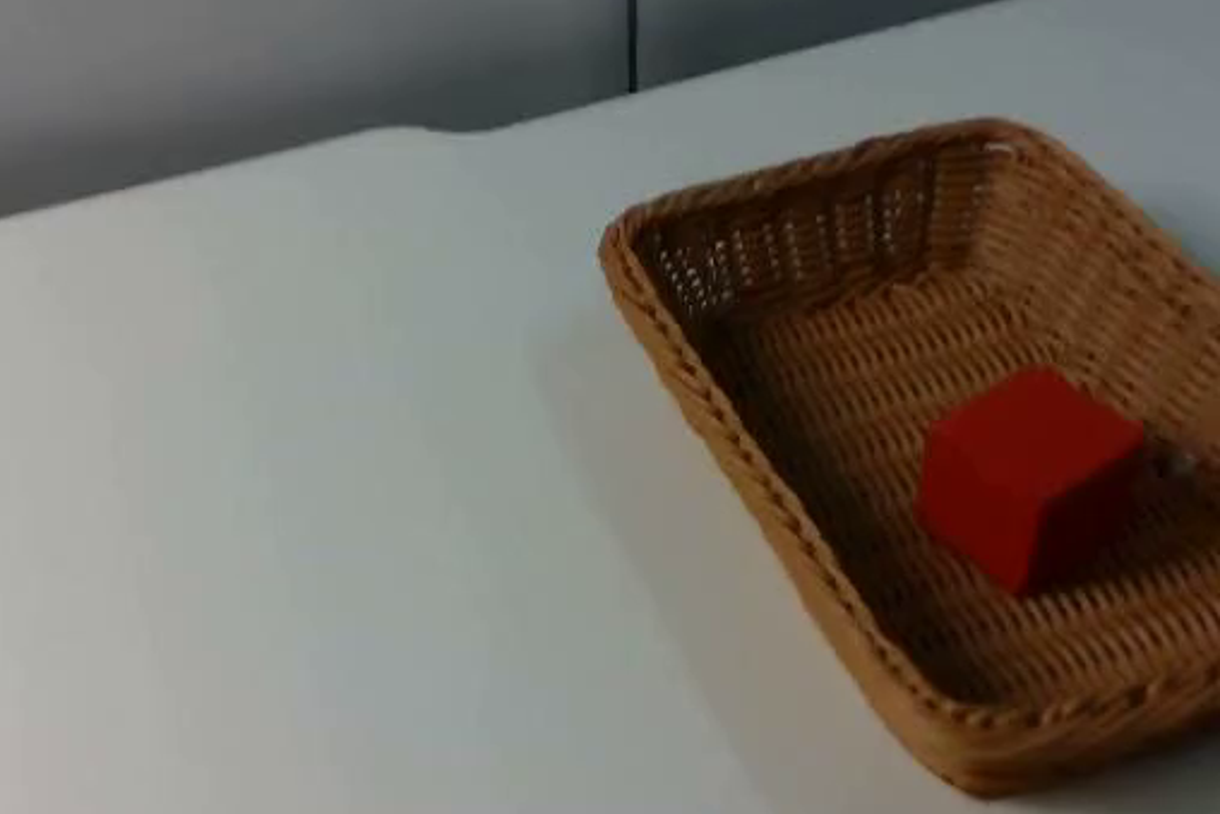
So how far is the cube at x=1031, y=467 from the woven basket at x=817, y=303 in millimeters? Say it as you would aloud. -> One hundred sixty-five millimetres
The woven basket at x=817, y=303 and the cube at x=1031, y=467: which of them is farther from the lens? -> The woven basket
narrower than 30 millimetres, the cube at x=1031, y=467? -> No
